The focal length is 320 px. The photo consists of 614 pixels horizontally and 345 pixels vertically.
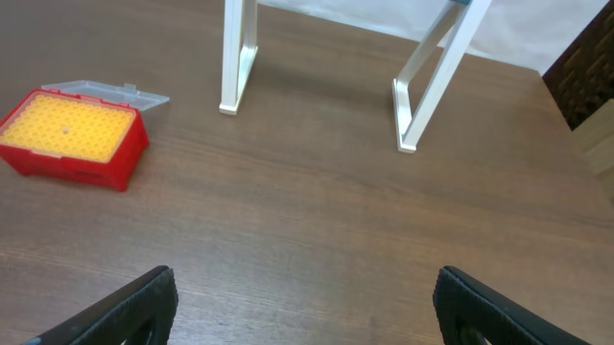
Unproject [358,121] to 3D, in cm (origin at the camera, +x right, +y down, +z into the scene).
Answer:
(8.8, -8.8, 51.7)

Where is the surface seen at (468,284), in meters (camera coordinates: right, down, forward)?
(0.043, 0.029, 0.082)

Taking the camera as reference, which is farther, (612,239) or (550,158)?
(550,158)

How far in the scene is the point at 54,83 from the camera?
44.4 cm

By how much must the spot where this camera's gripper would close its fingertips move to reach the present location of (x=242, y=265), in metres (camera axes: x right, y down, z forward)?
(-0.070, 0.068, 0.254)

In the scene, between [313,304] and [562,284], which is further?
[562,284]

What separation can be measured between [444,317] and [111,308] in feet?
0.29

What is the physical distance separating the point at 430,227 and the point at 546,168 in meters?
0.29

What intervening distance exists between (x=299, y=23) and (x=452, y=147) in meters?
0.39

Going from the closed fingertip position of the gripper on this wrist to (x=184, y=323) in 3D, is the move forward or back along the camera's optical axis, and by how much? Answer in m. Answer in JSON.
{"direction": "forward", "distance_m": 0.212}

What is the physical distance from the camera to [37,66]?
455 millimetres

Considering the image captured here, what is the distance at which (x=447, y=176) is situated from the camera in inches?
19.14

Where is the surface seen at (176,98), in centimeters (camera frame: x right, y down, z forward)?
(-19.4, -11.5, 47.1)

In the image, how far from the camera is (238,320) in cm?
32.0

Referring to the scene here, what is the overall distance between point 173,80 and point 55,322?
0.35 m

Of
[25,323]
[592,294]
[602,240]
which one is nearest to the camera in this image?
[25,323]

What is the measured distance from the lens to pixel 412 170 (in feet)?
1.57

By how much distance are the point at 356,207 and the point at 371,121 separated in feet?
0.56

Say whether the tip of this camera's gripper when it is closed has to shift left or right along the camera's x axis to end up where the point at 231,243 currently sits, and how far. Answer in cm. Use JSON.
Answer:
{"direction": "left", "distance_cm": 8.5}

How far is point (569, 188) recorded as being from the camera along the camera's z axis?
524 millimetres

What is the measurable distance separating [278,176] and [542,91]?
0.64 m

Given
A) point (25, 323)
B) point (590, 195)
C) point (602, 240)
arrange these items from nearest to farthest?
point (25, 323) < point (602, 240) < point (590, 195)

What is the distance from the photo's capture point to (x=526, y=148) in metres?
0.56

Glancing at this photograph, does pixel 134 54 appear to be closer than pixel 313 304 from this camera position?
No

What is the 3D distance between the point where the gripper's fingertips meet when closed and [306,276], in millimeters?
274

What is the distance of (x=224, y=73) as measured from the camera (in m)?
0.43

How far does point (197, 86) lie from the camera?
49.2 cm
